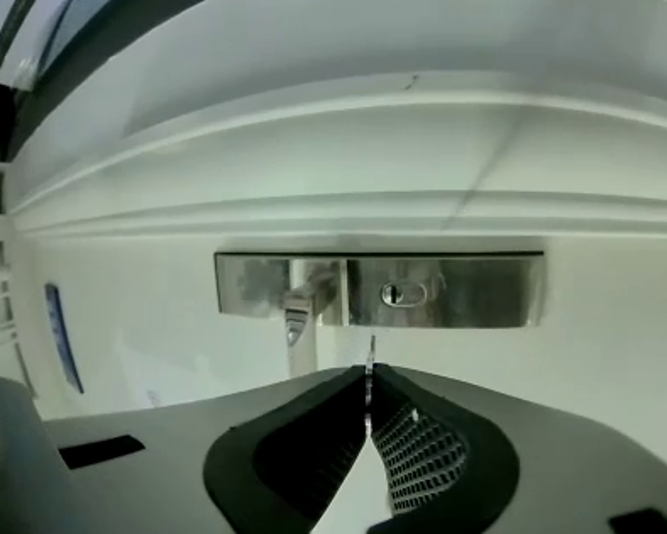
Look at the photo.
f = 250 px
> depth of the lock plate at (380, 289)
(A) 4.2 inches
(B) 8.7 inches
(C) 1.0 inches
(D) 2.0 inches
(B) 8.7 inches
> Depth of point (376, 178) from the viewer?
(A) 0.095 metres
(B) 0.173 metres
(B) 0.173 metres
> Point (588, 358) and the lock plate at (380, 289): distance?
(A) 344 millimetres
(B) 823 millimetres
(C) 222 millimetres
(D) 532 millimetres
(C) 222 millimetres
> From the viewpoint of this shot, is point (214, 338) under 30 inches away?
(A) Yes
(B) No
(A) Yes
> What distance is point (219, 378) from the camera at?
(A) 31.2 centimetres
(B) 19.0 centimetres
(A) 31.2 centimetres
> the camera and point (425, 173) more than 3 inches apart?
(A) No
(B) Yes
(B) Yes
